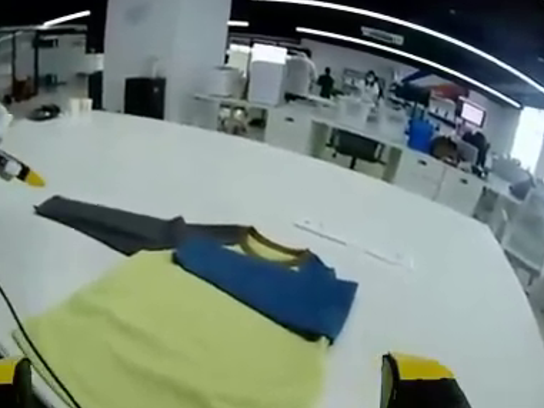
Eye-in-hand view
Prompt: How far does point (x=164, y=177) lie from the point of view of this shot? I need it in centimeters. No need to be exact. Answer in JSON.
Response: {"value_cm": 77}

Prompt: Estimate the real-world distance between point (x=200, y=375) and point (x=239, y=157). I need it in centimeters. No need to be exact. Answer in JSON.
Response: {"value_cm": 83}

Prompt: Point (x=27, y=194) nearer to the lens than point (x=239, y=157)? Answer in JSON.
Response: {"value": true}

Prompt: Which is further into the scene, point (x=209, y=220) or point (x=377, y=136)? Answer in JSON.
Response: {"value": "point (x=377, y=136)"}

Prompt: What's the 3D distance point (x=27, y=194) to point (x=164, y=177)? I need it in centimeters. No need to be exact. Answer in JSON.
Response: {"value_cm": 37}

